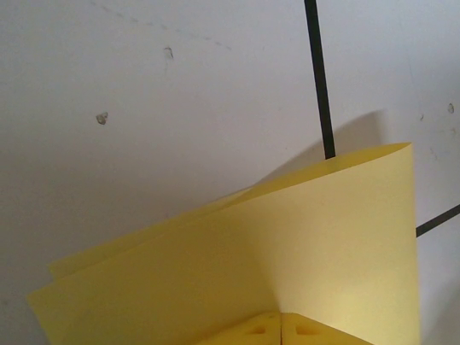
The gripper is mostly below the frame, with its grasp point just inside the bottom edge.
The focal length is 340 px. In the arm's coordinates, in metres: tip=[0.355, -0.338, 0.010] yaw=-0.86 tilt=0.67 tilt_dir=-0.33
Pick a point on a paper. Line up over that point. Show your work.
Paper: pixel (324, 248)
Where the gripper would land: (274, 328)
Error right in the picture: about 0.013 m
Error up in the picture: about 0.022 m
Picture right, in the arm's axes = (cos(yaw), sin(yaw)) = (cos(-0.86), sin(-0.86)) = (0.652, -0.758)
Picture up, in the arm's axes = (-sin(yaw), cos(yaw)) = (0.758, 0.652)
Move = error right * picture right + error up * picture up = 0.013 * (0.652, -0.758) + 0.022 * (0.758, 0.652) = (0.025, 0.004) m
Goal = tip + move = (0.355, -0.338) + (0.025, 0.004) = (0.380, -0.334) m
Distance to move = sqrt(0.025^2 + 0.004^2) = 0.025 m
Lined up before moving (within 0.02 m)? 0.025 >= 0.02, so no
